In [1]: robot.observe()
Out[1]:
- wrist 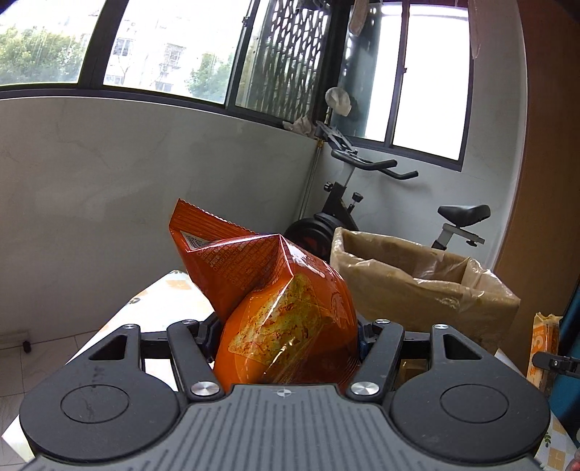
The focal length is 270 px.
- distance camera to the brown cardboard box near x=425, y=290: 29.7 centimetres
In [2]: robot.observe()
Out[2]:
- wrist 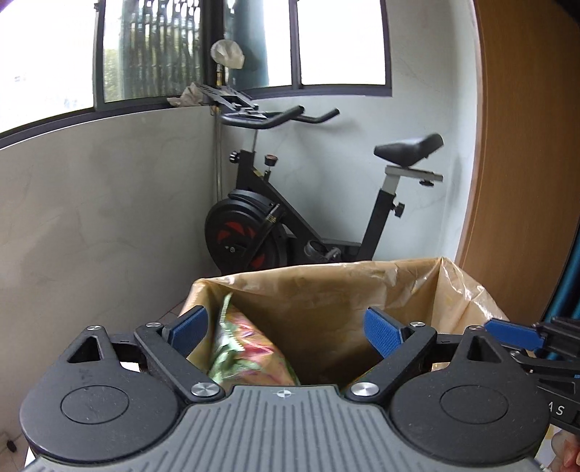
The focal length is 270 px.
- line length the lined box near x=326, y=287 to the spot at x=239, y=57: 141.8 centimetres
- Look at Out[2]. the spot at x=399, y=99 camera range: 93.5 centimetres
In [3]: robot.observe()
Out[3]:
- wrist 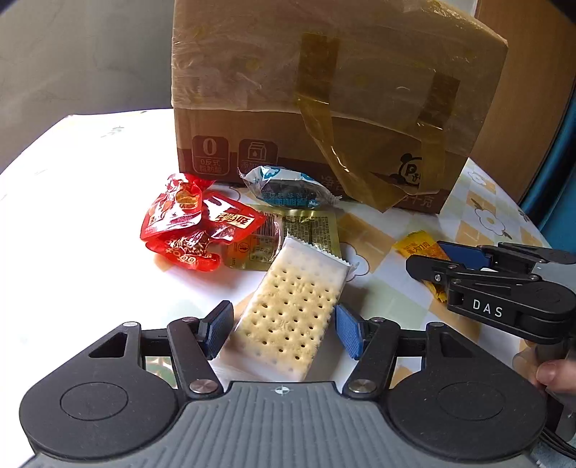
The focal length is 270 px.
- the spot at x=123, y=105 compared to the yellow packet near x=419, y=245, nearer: the yellow packet near x=419, y=245
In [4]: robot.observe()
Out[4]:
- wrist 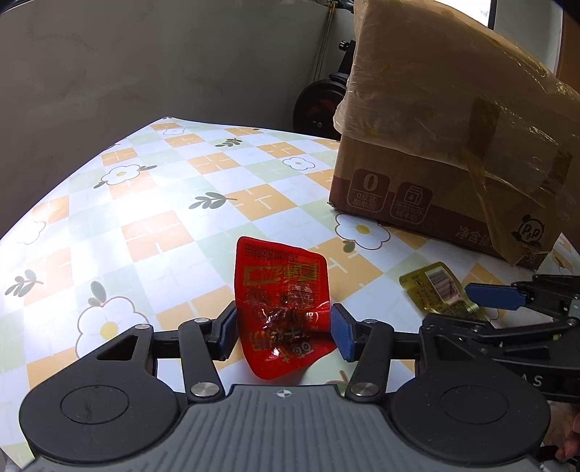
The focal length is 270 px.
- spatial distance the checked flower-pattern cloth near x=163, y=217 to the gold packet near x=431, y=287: 24.0 centimetres
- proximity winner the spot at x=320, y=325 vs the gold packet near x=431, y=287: the spot at x=320, y=325
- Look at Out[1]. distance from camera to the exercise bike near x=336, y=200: 133.9 centimetres
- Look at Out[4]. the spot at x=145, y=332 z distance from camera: 8.8 centimetres
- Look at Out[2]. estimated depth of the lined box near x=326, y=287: 28.0 centimetres
